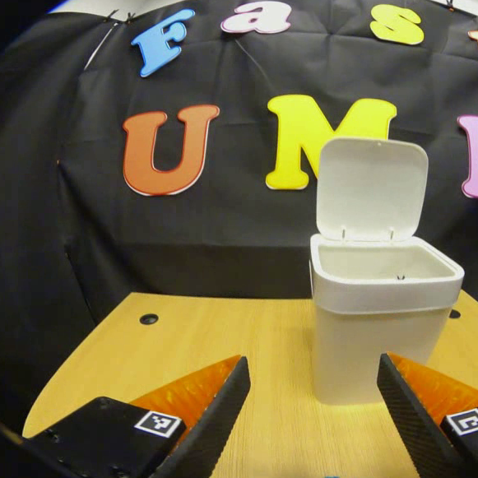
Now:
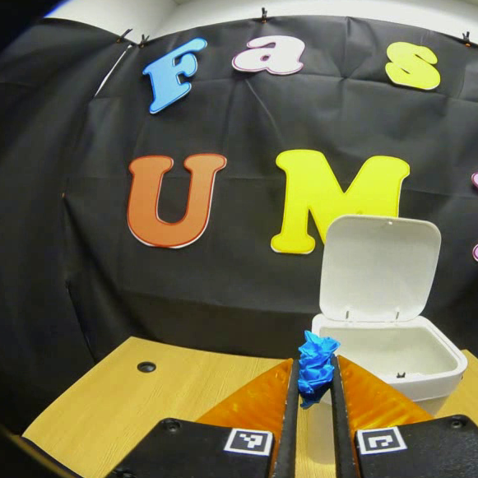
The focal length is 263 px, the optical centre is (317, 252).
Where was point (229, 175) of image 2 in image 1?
[222, 122]
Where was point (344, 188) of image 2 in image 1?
[334, 127]
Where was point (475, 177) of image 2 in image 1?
[461, 119]
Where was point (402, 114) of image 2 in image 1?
[388, 64]
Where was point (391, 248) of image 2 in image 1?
[381, 170]
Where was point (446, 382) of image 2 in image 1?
[444, 288]
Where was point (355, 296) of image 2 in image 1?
[350, 217]
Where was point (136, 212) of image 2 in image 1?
[132, 165]
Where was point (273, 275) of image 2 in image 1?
[270, 212]
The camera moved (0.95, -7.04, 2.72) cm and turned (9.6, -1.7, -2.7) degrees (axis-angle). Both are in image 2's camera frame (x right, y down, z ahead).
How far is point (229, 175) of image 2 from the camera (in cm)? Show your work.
Same point in image 1: (222, 122)
Lens distortion: too large to triangulate
Estimated depth ~ 60.3 cm
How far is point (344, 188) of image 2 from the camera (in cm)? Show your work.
Same point in image 1: (334, 127)
Lens distortion: too large to triangulate
Estimated depth ~ 63.4 cm
